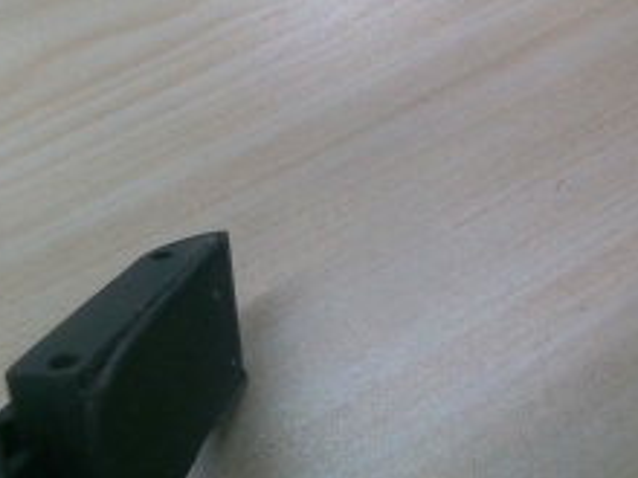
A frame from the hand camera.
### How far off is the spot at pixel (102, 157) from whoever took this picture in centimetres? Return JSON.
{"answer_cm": 16.3}

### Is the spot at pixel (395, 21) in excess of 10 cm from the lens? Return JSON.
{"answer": true}

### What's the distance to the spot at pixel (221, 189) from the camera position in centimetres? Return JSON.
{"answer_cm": 15.4}

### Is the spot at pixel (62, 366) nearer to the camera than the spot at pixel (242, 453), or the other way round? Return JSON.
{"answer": "spot at pixel (62, 366)"}

